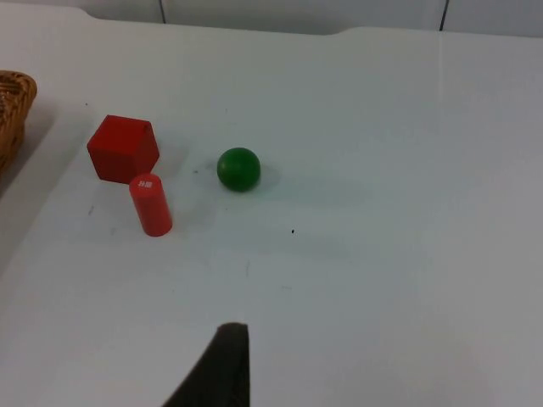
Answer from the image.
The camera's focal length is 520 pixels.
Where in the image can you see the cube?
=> (x=123, y=148)
